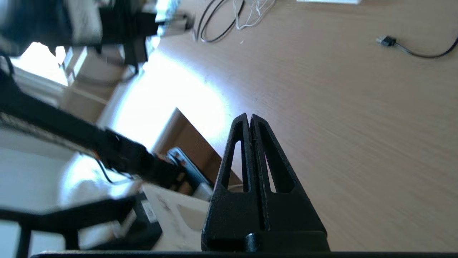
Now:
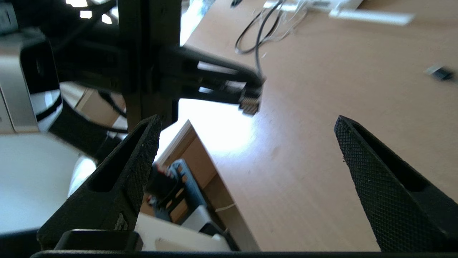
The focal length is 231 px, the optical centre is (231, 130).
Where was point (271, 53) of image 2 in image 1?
[247, 39]
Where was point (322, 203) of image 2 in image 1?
[308, 158]
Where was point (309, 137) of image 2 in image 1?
[291, 107]
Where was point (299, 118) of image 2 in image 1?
[280, 92]
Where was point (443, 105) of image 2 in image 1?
[390, 66]
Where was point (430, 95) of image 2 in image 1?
[380, 59]
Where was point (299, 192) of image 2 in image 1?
[288, 153]
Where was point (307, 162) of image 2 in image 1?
[291, 128]
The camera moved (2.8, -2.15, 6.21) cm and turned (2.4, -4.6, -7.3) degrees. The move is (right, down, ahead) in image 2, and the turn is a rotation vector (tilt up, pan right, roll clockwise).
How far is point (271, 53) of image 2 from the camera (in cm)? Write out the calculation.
Match in image 1: (247, 39)
Lens distortion: small
With the camera's turn undone = (247, 39) rotated by (-2.4, 4.6, 7.3) degrees = (276, 53)
Shift in x = 276 − 271 = 5 px, too small to triangulate
Estimated depth ≈ 60.7 cm
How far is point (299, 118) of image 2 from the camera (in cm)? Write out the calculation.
Match in image 1: (280, 92)
Lens distortion: small
With the camera's turn undone = (280, 92) rotated by (-2.4, 4.6, 7.3) degrees = (303, 109)
Shift in y = 109 − 118 = -9 px, too small to triangulate
Estimated depth ≈ 43.9 cm
